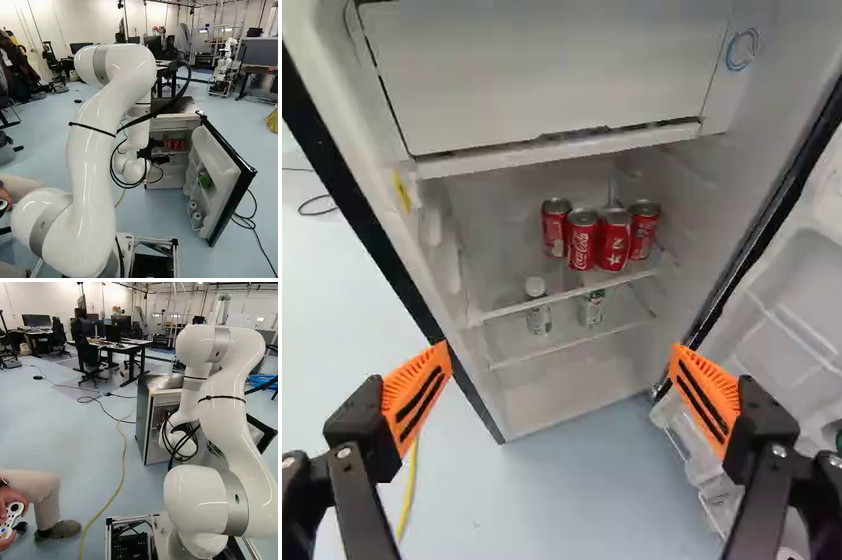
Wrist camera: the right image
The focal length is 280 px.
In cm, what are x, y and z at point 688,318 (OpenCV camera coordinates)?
(25.0, 7.8, 54.8)

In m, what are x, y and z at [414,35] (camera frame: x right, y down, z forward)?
(-0.110, -0.183, 0.210)

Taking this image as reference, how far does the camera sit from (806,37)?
0.865 ft

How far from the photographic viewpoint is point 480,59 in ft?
0.768

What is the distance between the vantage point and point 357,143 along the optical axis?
18.0cm

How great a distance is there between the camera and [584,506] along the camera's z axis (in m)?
0.564

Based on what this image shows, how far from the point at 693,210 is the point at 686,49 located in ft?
0.764

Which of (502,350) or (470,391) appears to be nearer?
(470,391)

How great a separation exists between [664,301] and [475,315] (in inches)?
15.68

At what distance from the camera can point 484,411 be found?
20.12 inches

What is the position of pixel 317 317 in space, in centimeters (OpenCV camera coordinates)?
(-82.0, 12.8, 91.4)

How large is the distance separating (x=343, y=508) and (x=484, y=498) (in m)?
0.638

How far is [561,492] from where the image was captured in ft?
1.907

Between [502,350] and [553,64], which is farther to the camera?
[502,350]

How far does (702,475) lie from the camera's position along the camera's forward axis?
535mm

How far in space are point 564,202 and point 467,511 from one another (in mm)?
655

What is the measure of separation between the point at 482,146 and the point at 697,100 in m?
0.253

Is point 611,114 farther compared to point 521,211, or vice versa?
point 521,211

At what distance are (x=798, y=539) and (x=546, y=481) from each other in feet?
1.455

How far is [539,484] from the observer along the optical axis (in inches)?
23.28

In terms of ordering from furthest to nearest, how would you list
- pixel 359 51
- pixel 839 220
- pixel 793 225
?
pixel 793 225
pixel 839 220
pixel 359 51

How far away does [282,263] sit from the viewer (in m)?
1.112

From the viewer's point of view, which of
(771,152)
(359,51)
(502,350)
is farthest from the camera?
(502,350)
